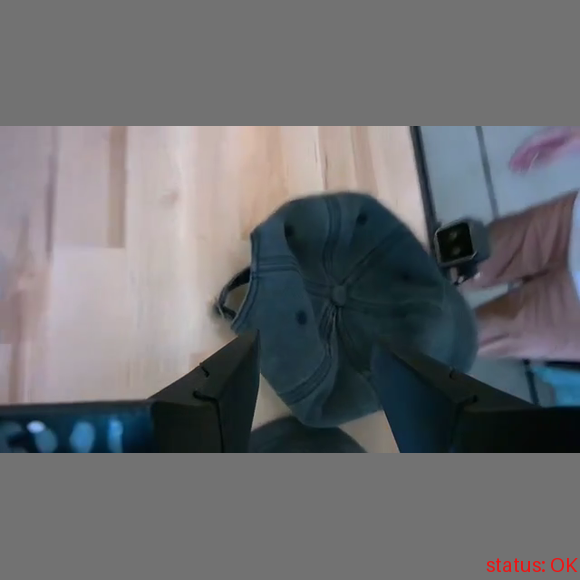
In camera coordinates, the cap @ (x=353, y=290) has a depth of 26.0 centimetres.
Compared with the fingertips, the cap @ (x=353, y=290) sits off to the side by 4.4 centimetres right.
